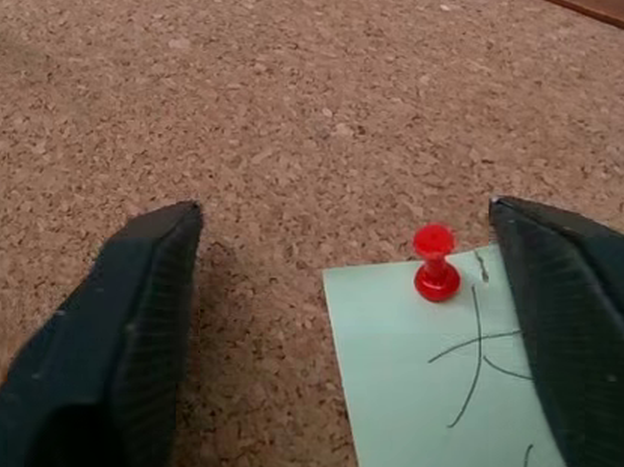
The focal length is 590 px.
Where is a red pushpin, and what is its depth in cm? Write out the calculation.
Position in the image: (432, 260)
Edges: (434, 224), (437, 300)
Size in pixels = √((437 − 434)² + (300 − 224)²) = 76 px
True size ≈ 1.3 cm
Depth = focal length × true size / size in pixels = 590 × 1.3 / 76 = 10.1 cm
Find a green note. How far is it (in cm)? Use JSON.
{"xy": [478, 406], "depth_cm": 8.7}
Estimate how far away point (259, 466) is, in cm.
8.3
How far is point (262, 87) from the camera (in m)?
0.141
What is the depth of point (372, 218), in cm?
11.3
